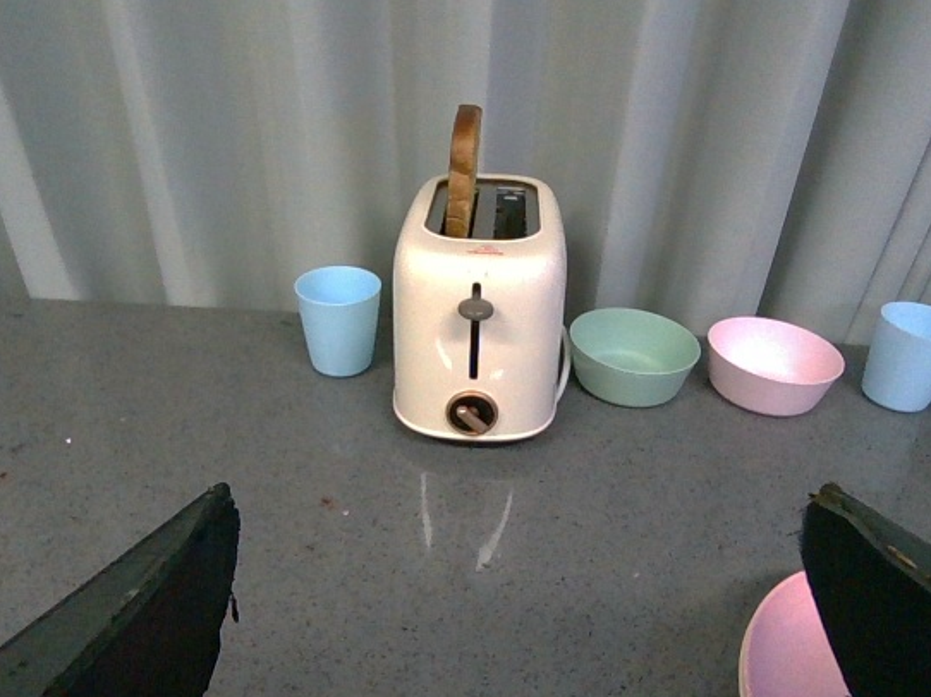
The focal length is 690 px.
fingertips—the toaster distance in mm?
Straight-line range from the fingertips to the toaster: 397 mm.
